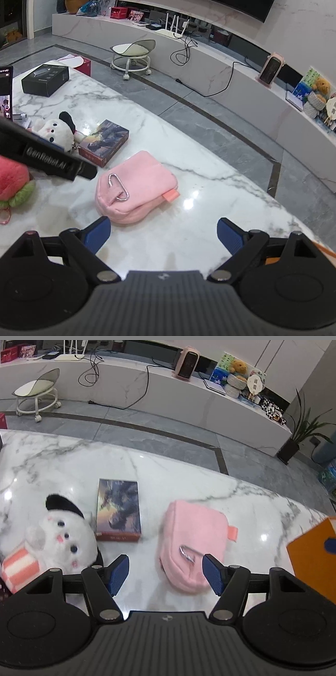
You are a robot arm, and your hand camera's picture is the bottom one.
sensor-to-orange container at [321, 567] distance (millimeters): 258
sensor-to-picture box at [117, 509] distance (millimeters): 247
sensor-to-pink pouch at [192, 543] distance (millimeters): 231
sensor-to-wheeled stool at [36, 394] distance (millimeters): 774
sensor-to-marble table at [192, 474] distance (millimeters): 370
